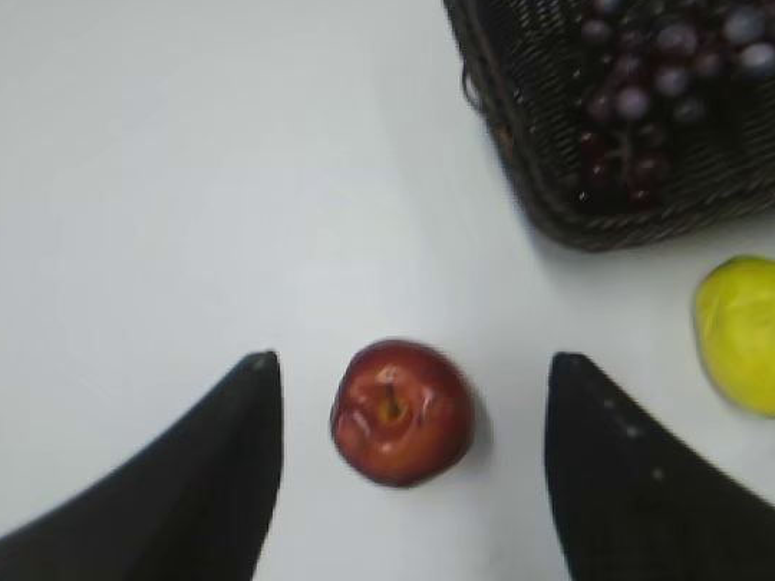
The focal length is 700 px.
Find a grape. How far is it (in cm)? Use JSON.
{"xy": [744, 27], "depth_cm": 42.9}
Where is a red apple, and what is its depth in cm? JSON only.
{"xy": [402, 416], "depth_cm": 33.0}
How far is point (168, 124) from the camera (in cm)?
46.6
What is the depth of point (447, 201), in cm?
42.3
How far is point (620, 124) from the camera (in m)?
0.42
